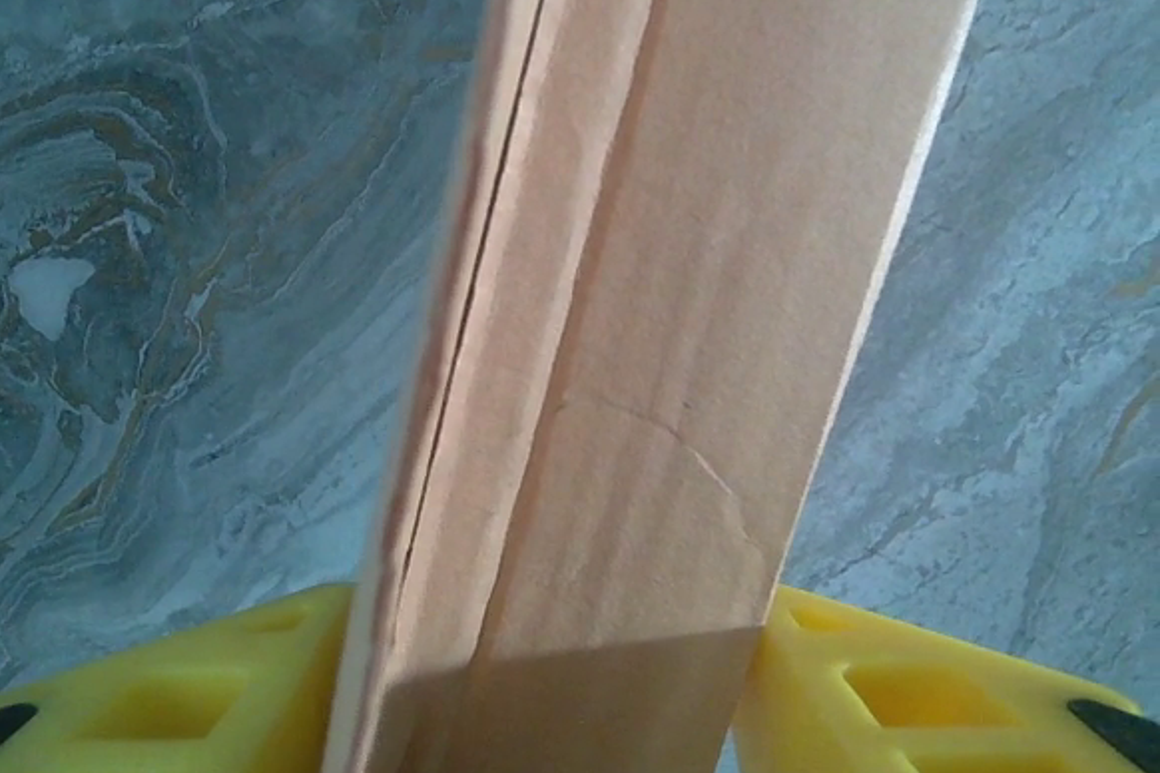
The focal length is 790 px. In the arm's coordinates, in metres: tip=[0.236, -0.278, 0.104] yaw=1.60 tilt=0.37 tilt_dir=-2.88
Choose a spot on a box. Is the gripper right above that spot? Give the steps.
Box: pixel (684, 313)
Spot straight below the gripper: (542, 628)
Error right in the picture ≈ 0.014 m
Error up in the picture ≈ 0.039 m
Picture right, in the arm's axes = (cos(yaw), sin(yaw)) = (cos(1.60), sin(1.60)) = (-0.029, 1.000)
Picture up, in the arm's axes = (-sin(yaw), cos(yaw)) = (-1.000, -0.029)
Move = error right × picture right + error up × picture up = 0.014 × (-0.029, 1.000) + 0.039 × (-1.000, -0.029) = (-0.039, 0.013) m
New position = tip + move = (0.236, -0.278) + (-0.039, 0.013) = (0.197, -0.265) m
Length of the move = √((-0.039)² + 0.013²) = 0.041 m
Lined up (within 0.02 m)? 0.041 ≥ 0.02, so no
